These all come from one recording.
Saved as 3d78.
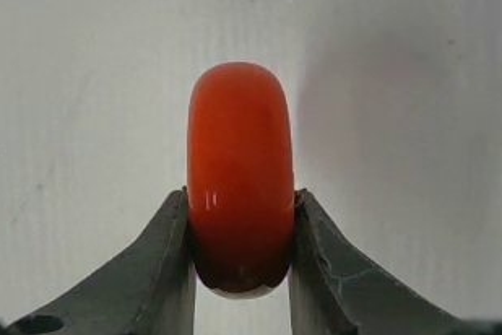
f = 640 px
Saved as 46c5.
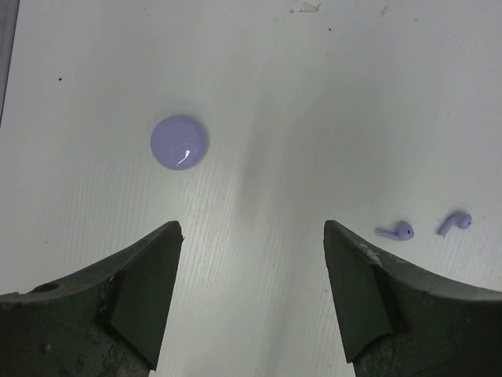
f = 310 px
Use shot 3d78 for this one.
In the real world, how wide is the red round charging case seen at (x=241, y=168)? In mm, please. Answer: 19 millimeters
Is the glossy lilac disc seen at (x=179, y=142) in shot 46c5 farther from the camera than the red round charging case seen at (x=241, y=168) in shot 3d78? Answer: yes
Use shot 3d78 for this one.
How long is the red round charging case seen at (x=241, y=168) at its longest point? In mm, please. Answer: 46 millimeters
